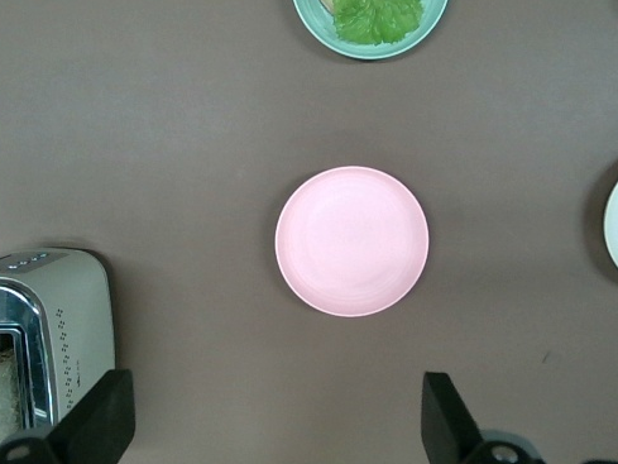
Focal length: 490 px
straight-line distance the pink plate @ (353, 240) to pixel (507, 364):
28.4 cm.
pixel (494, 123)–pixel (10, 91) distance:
64.3 cm.
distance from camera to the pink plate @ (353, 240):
66.7 cm.
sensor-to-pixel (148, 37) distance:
62.6 cm.
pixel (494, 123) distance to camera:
64.5 cm.
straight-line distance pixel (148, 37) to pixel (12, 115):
21.2 cm.
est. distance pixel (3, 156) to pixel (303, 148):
40.5 cm.
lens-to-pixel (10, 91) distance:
63.7 cm.
